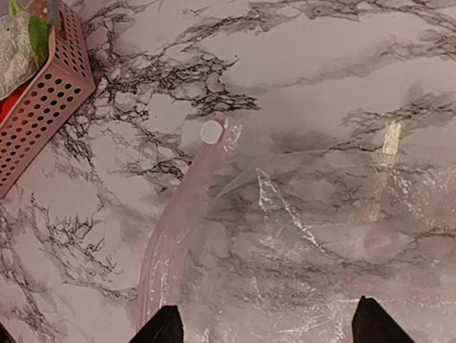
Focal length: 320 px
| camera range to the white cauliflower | 0.283 m |
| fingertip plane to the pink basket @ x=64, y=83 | 0.263 m |
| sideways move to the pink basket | Left 0.228 m |
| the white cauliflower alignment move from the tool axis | Left 0.296 m / up 0.056 m |
